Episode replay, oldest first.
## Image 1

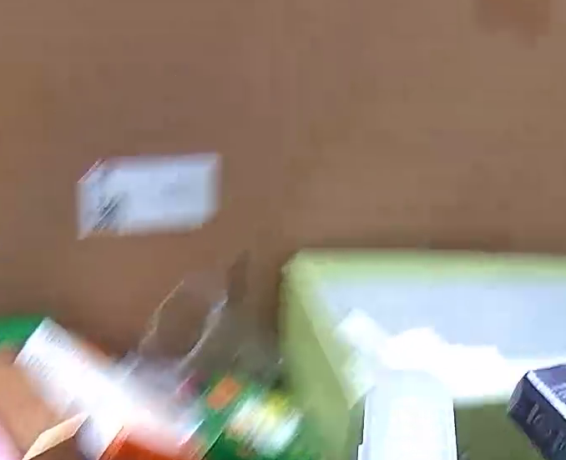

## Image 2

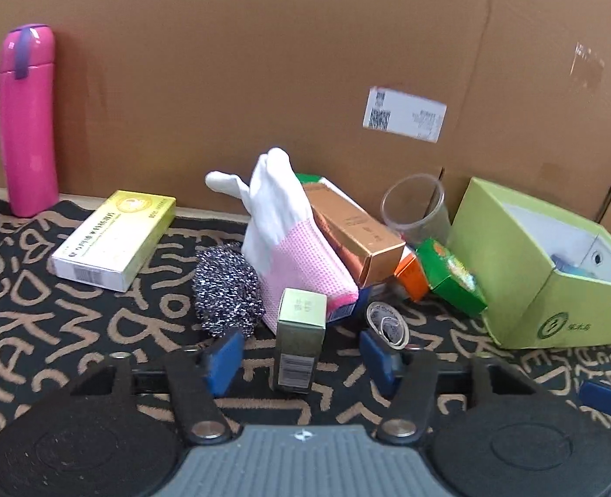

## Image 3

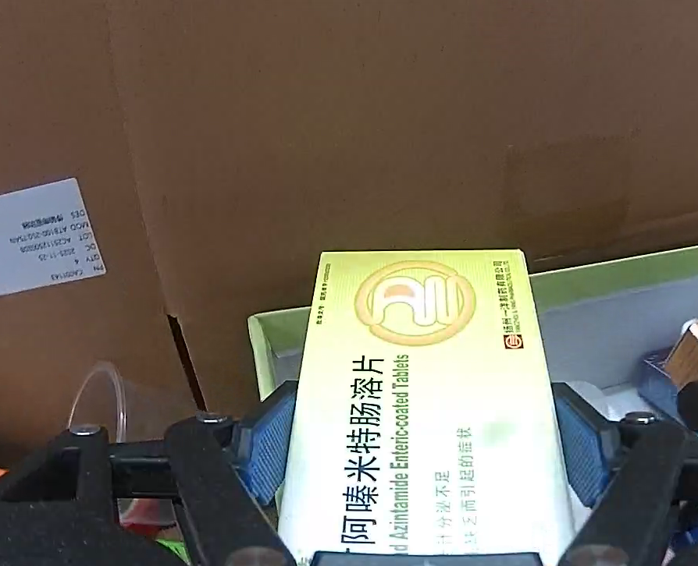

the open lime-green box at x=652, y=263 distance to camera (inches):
9
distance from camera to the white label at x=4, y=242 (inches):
7
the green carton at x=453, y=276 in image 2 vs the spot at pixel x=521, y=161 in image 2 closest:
green carton at x=453, y=276 in image 2
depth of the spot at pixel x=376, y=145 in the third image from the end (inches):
16
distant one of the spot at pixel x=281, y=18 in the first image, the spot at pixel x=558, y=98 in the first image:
spot at pixel x=558, y=98 in the first image
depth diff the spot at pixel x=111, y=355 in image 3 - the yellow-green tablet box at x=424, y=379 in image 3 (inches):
3
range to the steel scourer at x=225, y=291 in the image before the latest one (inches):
7
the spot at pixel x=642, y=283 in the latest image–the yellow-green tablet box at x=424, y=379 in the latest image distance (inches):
6
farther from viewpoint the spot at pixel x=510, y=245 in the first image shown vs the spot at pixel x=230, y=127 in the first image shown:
spot at pixel x=510, y=245 in the first image shown
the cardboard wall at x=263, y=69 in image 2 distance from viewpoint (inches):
10
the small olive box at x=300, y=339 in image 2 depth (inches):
6
